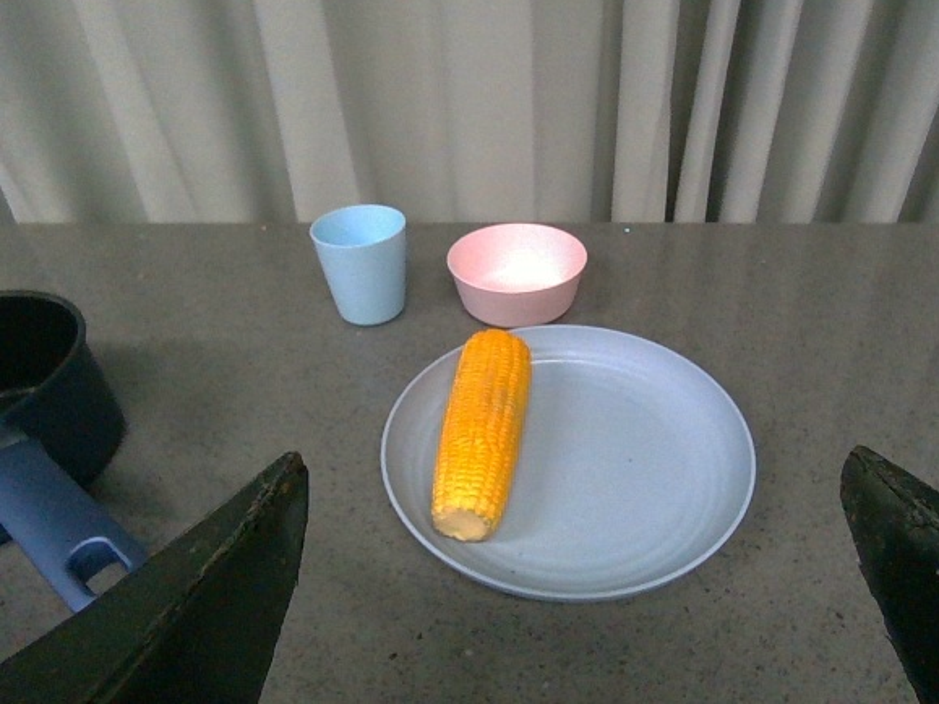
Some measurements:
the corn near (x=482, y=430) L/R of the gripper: left
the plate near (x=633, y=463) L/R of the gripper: right
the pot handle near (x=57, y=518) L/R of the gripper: left
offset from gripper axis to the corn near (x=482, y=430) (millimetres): left 30 / down 173
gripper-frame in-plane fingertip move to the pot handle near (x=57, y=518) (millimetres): left 207 / down 141
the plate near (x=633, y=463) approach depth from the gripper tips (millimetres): 234
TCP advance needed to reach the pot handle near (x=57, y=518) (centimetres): 12.0
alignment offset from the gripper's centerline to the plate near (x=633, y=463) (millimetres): right 63 / down 212
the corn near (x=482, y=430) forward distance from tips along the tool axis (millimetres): 218
